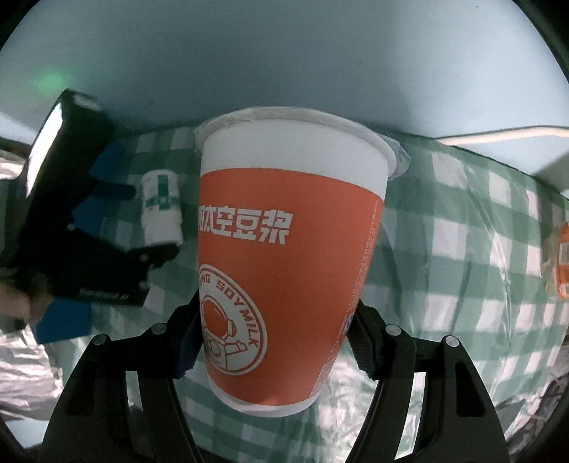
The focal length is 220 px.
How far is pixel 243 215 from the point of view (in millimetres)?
64

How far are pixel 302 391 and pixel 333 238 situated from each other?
0.218ft

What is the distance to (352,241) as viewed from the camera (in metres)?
0.068

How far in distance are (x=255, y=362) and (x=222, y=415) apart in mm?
191

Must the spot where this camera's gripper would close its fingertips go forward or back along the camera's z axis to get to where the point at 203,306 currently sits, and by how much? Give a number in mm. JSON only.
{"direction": "back", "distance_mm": 50}

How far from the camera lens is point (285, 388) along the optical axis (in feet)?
0.235

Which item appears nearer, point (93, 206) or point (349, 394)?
point (349, 394)

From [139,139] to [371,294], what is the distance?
0.358m

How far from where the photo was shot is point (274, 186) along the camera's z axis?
6.1cm

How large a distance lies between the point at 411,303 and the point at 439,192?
95 millimetres

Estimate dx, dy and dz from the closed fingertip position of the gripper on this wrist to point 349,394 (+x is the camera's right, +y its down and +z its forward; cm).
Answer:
(5.9, 9.8, 1.5)

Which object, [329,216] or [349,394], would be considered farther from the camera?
[349,394]

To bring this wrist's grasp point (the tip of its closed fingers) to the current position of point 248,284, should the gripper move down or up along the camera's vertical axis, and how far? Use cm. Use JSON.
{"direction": "up", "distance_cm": 2.2}

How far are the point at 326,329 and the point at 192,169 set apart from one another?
0.213 meters

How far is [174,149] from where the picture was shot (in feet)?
0.771

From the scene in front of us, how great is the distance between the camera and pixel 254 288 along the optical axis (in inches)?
2.57

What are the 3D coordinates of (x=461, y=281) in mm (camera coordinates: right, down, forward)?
(151, 38, 132)

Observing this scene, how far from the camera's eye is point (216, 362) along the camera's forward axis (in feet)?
0.253

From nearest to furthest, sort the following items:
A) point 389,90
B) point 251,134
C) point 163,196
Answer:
point 251,134, point 389,90, point 163,196

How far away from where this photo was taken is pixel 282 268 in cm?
6.4

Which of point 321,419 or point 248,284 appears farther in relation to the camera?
point 321,419

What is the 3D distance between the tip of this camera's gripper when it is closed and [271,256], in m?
0.073

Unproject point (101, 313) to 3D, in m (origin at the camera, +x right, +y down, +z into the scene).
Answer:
(-0.285, 0.124, 0.248)

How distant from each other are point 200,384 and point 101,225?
28.2 cm

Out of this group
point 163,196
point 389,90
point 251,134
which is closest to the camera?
point 251,134

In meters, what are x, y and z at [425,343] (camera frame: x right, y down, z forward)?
(0.061, 0.045, 0.068)

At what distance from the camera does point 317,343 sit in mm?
71
